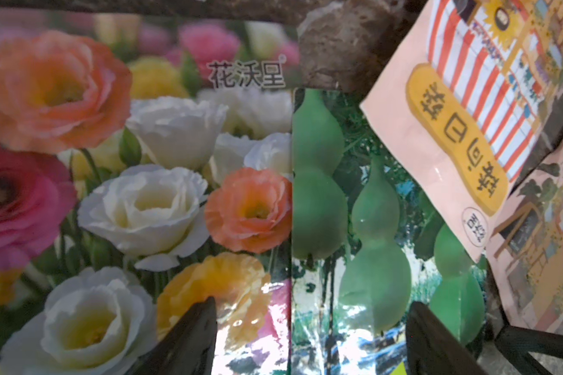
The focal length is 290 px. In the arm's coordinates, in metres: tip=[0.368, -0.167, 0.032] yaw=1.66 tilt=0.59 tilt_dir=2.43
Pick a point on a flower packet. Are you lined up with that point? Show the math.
Flower packet: at (489, 55)
Spot straight below the gripper: (286, 290)
Gap right in the picture: about 0.105 m
Gap up in the picture: about 0.092 m
Picture right, in the arm's axes = (cos(yaw), sin(yaw)) = (cos(1.66), sin(1.66)) = (-0.089, 0.996)
Picture up, in the arm's axes = (-sin(yaw), cos(yaw)) = (-0.996, -0.089)
Move = gap right * picture right + gap up * picture up = 0.105 * (-0.089, 0.996) + 0.092 * (-0.996, -0.089) = (-0.101, 0.096) m
Target = tip + move = (0.368, -0.167) + (-0.101, 0.096) = (0.267, -0.071) m
Distance to move = sqrt((-0.101)^2 + 0.096^2) = 0.139 m
Lined up (within 0.02 m)? 0.139 >= 0.02, so no
